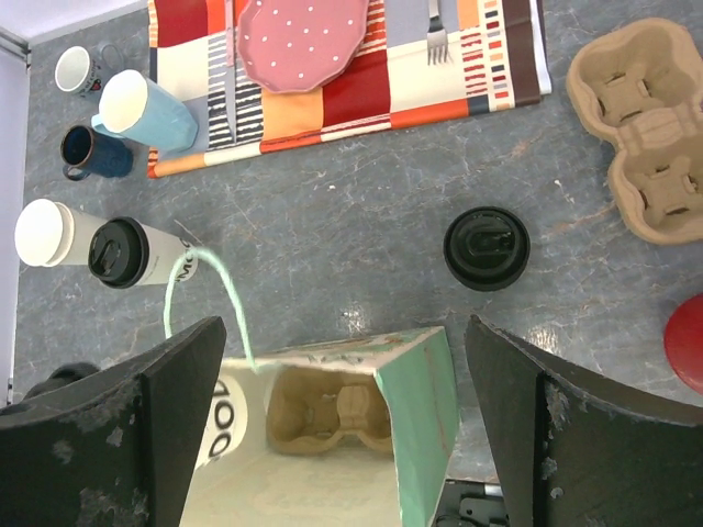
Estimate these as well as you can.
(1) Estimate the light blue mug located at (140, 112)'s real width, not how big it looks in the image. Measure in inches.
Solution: 3.1 inches
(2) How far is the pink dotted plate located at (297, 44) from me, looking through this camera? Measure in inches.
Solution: 23.1 inches
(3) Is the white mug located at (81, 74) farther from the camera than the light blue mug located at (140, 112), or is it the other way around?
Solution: the white mug
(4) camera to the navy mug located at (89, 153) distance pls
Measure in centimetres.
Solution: 60.9 centimetres
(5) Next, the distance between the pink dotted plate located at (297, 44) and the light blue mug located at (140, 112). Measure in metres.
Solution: 0.228 metres
